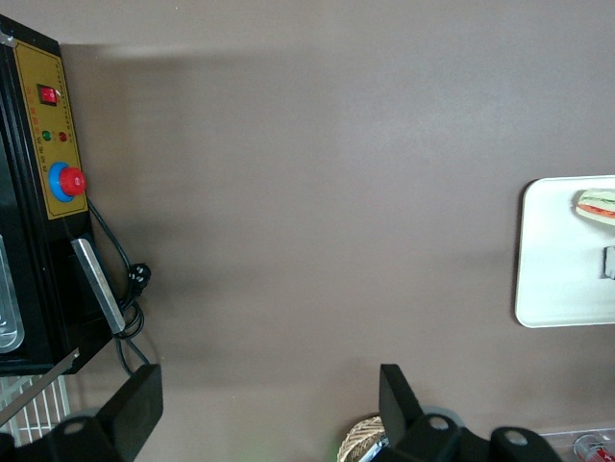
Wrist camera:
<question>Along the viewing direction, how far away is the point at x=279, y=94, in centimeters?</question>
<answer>I'd estimate 57.0 centimeters.</answer>
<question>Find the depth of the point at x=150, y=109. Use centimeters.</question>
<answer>57.0 centimeters or so.</answer>
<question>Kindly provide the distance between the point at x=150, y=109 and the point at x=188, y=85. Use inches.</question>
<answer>It's about 2.8 inches.</answer>
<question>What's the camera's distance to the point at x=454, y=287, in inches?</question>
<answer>Close to 25.2 inches.</answer>
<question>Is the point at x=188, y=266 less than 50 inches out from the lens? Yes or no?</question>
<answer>Yes</answer>
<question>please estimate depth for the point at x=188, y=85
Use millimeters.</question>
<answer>That's 566 millimeters.</answer>
